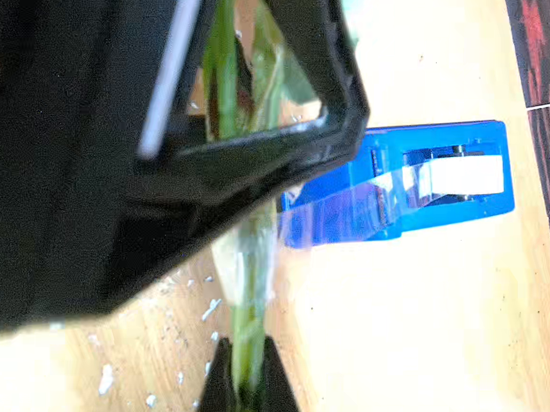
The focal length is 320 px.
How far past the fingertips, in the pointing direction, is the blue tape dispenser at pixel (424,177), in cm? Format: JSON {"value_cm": 9.3}
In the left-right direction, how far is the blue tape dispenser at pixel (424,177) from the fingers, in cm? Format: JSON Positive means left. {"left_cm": -10.0}
